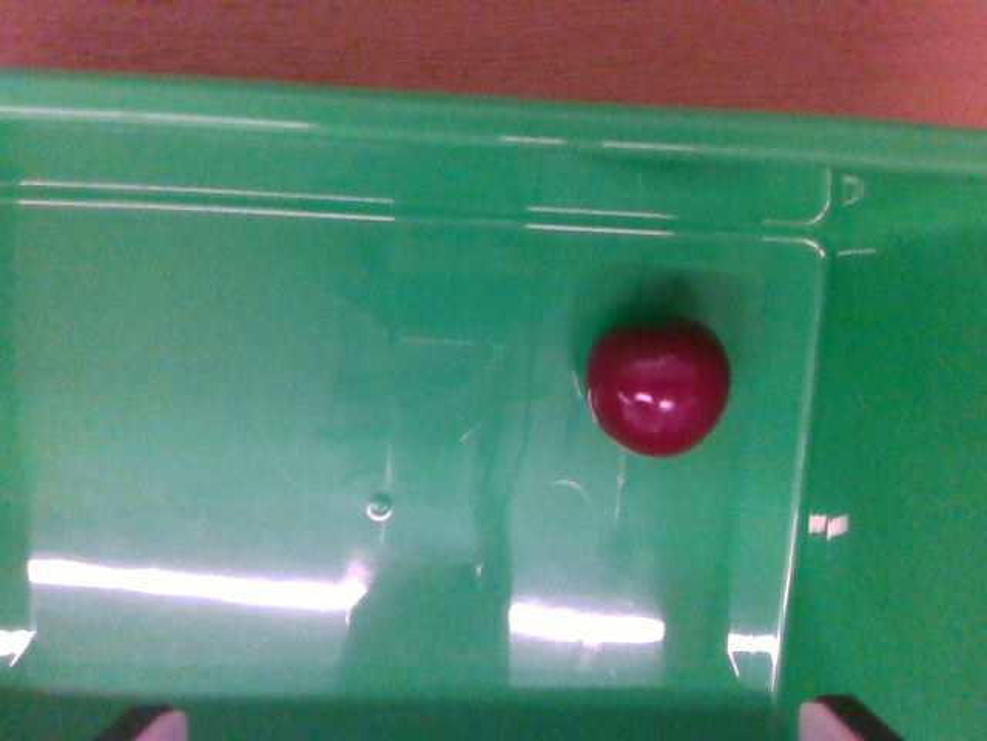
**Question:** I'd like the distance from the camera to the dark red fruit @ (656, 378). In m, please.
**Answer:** 0.330 meters

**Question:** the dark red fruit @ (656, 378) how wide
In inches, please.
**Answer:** 2.0 inches

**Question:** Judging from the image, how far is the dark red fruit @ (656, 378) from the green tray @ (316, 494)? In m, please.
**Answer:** 0.143 meters

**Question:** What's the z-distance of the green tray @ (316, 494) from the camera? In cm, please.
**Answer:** 37.5 centimeters

